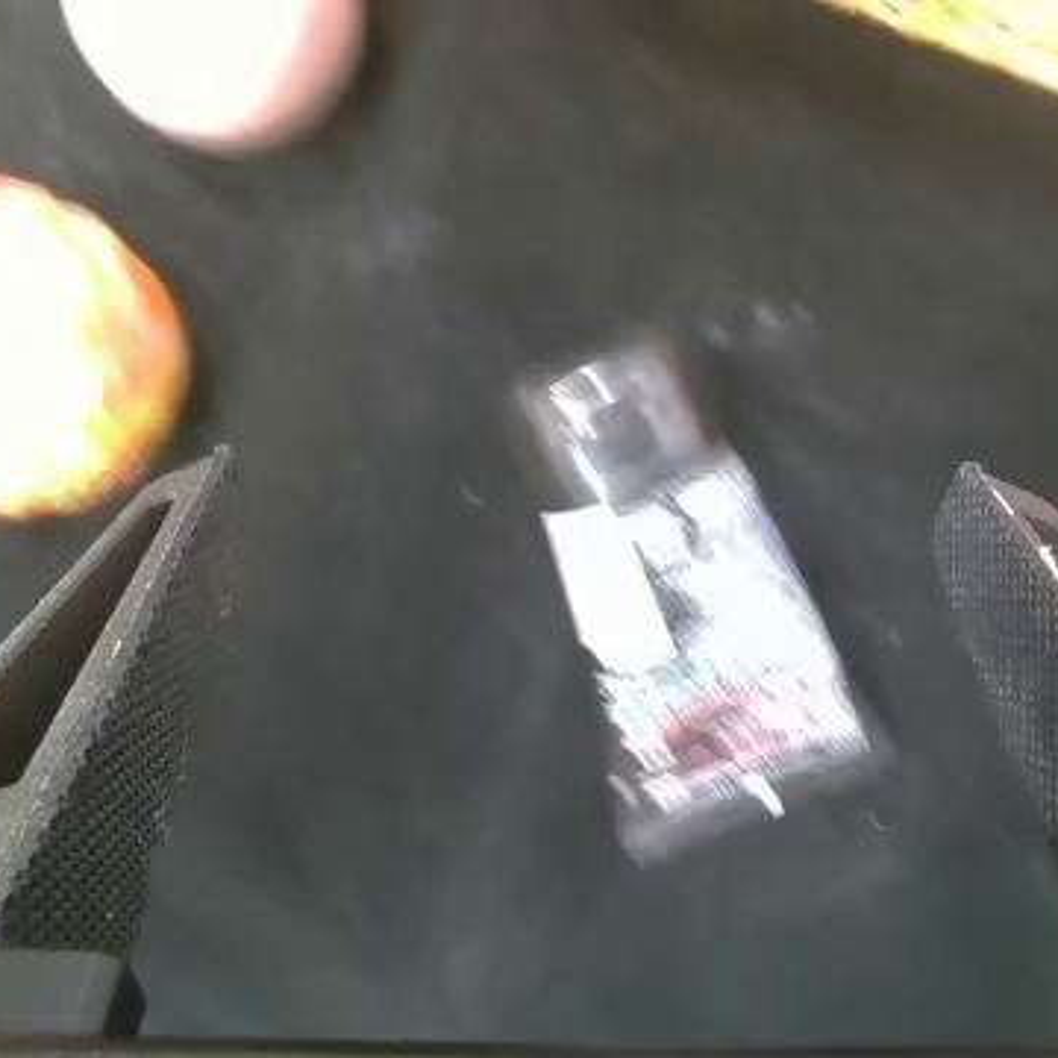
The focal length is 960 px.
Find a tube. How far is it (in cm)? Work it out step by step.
Pixel: (703, 636)
Edges: (574, 627), (786, 548)
Span in pixels = √((786 − 574)² + (627 − 548)²) = 226 px
True span ≈ 5.4 cm
Depth = focal length × true span / span in pixels = 960 × 5.4 / 226 = 22.9 cm
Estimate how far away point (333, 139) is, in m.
0.252
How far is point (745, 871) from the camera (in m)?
0.258
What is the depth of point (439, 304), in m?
0.253
